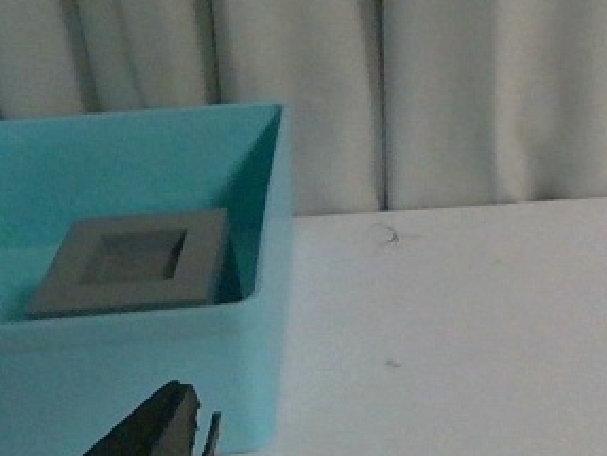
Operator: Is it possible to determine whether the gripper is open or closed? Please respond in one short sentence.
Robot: No, too little of the gripper is visible to determine whether it is open or closed.
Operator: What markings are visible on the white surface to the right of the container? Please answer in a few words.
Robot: Small dark scuffs or marks
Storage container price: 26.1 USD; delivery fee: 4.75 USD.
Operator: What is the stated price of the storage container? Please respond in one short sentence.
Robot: The stated price of the storage container is 26.1 USD.
Operator: What is the depth value of the spot at <134, 264>, in cm?
Robot: about 47.4 centimeters
Operator: Now find how far pixel <35, 162> is from the spot at <134, 264>. Measure in cm.
Robot: about 17.3 centimeters
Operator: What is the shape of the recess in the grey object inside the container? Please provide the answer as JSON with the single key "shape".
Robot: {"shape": "rectangular"}
